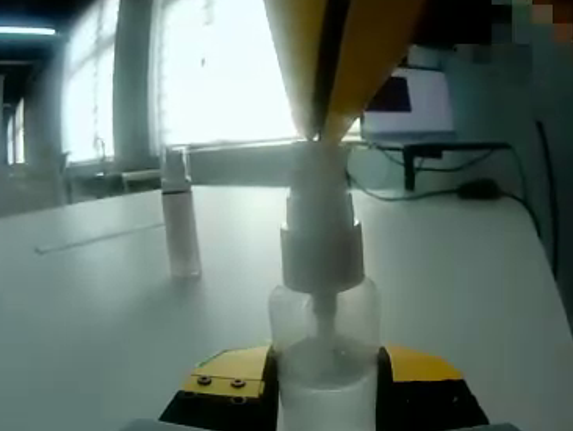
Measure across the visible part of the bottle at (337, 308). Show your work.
Real size ≈ 3.1 cm
Opposite edges: (270, 308), (378, 308)
Size in pixels = 378 - 270 = 108 px
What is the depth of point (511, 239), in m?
0.350
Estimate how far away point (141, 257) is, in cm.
34.9
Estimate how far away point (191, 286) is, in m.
0.269
